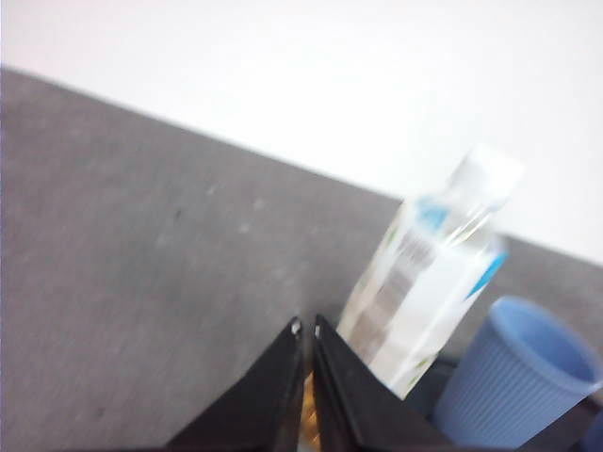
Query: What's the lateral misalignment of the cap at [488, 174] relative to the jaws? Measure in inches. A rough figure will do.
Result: right by 4 in
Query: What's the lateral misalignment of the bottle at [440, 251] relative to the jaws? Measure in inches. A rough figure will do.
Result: right by 3 in
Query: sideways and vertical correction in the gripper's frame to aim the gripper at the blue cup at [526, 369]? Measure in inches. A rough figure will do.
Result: right by 6 in; down by 5 in
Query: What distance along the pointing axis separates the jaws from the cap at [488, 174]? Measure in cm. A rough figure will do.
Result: 11 cm
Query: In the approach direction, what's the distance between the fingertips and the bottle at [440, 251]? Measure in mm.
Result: 99 mm
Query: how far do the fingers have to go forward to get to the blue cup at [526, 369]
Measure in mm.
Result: 125 mm
